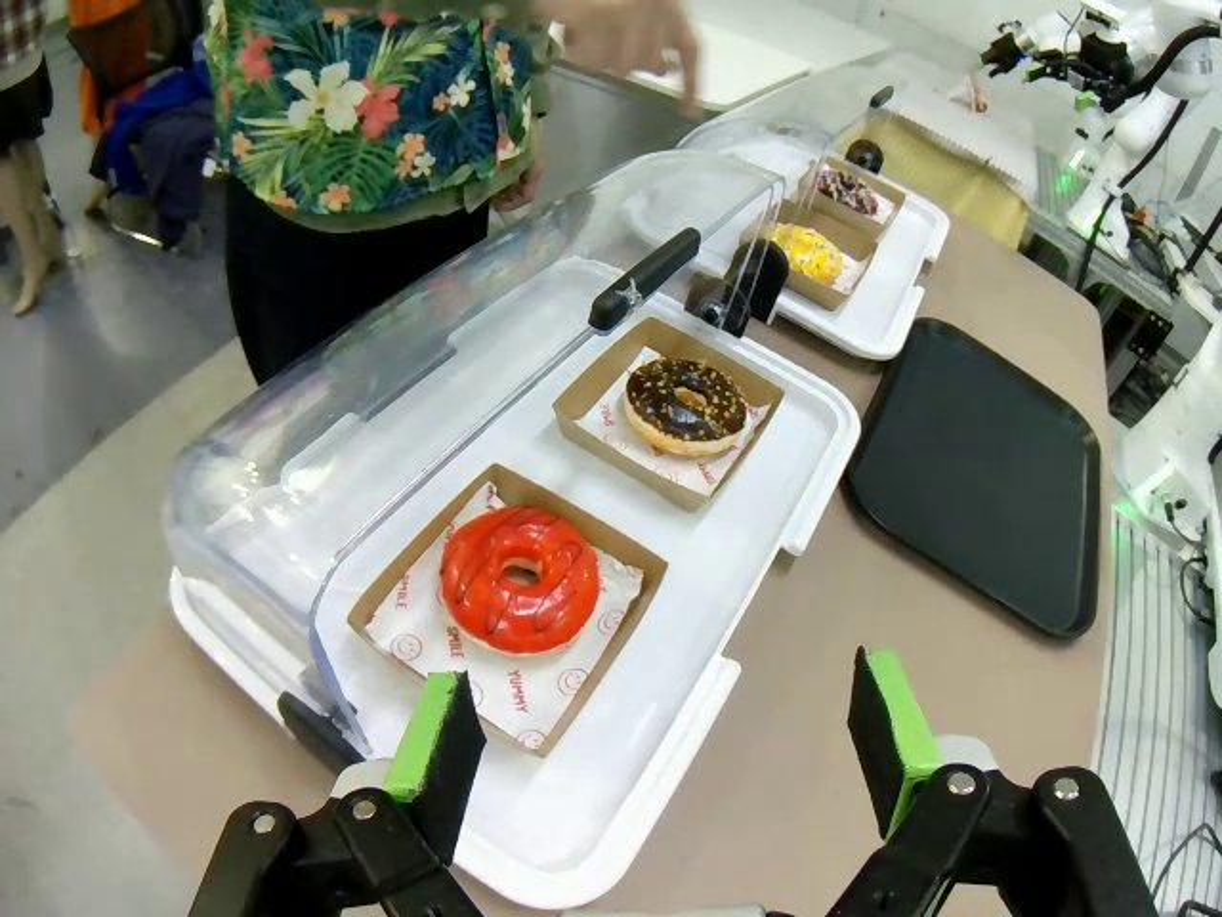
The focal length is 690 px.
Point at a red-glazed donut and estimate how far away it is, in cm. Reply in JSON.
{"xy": [524, 619], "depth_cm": 37.4}
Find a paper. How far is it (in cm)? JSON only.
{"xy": [524, 692], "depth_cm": 37.7}
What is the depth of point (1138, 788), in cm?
55.4
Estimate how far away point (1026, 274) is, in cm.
88.2
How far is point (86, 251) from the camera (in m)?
1.765
